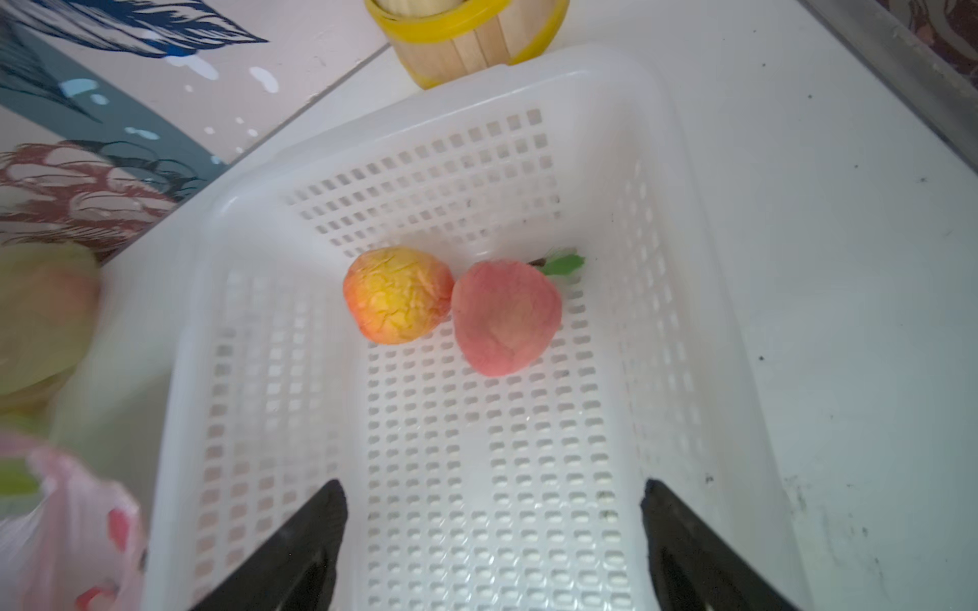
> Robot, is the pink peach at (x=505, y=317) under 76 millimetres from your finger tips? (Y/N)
N
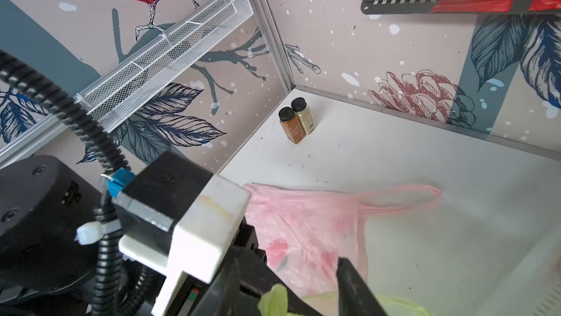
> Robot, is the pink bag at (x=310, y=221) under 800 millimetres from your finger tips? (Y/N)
Y
